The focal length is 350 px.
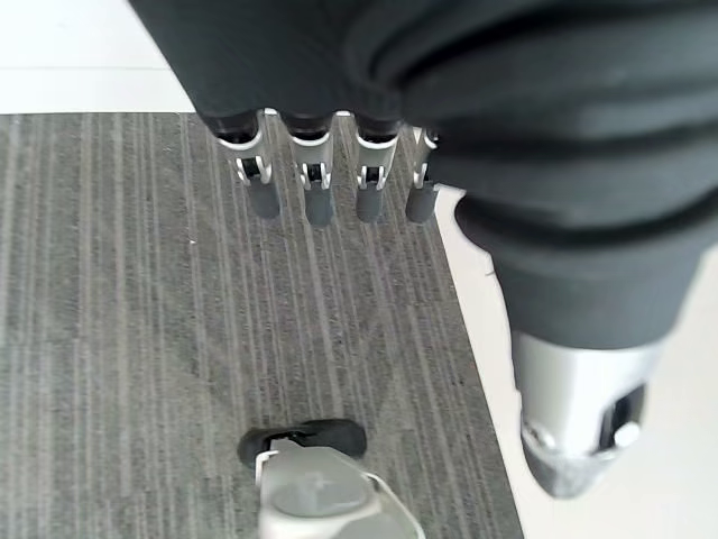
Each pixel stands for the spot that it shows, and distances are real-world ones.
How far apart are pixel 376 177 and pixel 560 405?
10.7cm

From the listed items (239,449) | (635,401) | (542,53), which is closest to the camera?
(542,53)

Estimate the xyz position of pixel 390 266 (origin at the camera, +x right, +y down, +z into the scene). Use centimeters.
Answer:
(4.6, -4.6, 67.8)

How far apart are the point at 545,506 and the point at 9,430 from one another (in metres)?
0.771

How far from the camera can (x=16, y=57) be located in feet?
1.721

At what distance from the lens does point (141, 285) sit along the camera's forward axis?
0.571 m

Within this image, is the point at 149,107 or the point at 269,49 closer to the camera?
the point at 269,49

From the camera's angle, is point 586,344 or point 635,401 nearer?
point 586,344

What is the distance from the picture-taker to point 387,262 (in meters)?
0.680

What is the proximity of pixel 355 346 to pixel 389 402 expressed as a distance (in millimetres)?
113

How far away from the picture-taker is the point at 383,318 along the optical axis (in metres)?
0.644

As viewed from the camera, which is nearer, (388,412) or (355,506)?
(355,506)

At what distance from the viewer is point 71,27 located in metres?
0.505

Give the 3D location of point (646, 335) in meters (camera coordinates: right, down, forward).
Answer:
(0.049, 0.008, 0.062)

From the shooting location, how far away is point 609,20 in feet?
0.117

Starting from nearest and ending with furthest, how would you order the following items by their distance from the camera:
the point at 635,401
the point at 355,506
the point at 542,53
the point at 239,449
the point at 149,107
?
the point at 542,53 → the point at 635,401 → the point at 355,506 → the point at 239,449 → the point at 149,107

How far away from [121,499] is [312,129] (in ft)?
1.943

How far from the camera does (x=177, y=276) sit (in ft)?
1.928

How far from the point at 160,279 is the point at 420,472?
0.535 m

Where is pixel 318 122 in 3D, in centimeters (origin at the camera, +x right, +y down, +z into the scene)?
(-1.7, -5.9, 12.4)

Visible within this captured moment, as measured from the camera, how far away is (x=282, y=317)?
1.988 feet

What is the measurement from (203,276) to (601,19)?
63.8cm

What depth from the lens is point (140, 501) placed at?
489 millimetres
